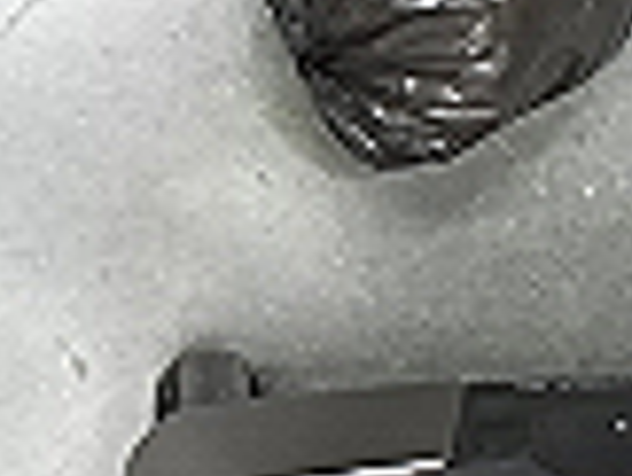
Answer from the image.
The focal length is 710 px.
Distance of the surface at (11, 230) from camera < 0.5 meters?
no
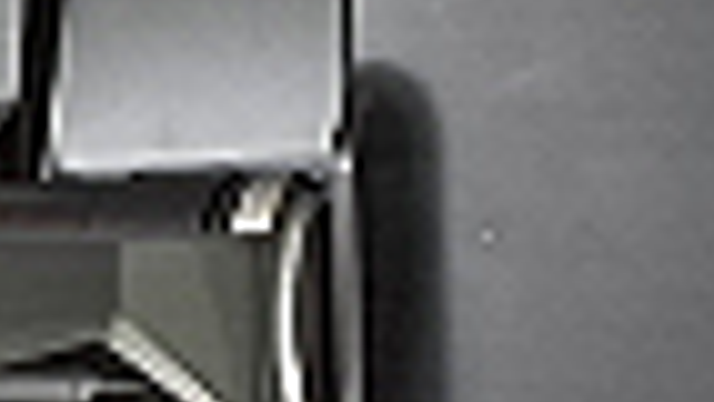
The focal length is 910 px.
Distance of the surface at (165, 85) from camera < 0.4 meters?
no
